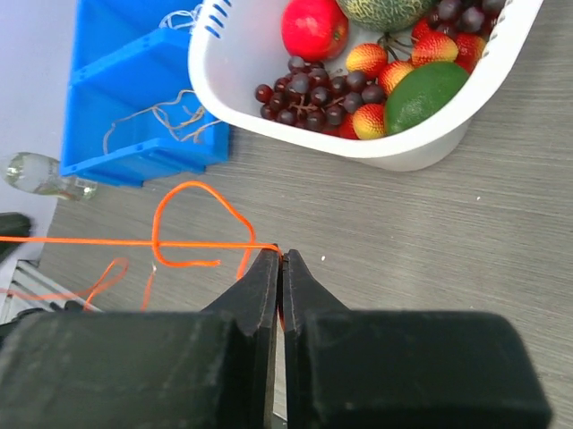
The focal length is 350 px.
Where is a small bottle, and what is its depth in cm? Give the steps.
Position in the image: (32, 173)
Edge pixels: (45, 195), (52, 158)
Size in the image = √((52 - 45)² + (195 - 158)²) = 38 px
Real size ≈ 6.1 cm
Depth = focal length × real size / size in the image = 350 × 6.1 / 38 = 56.2 cm
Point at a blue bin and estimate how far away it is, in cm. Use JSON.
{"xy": [130, 62], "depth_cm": 47.0}
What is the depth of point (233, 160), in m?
0.488
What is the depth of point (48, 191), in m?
0.572
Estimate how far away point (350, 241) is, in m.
0.390
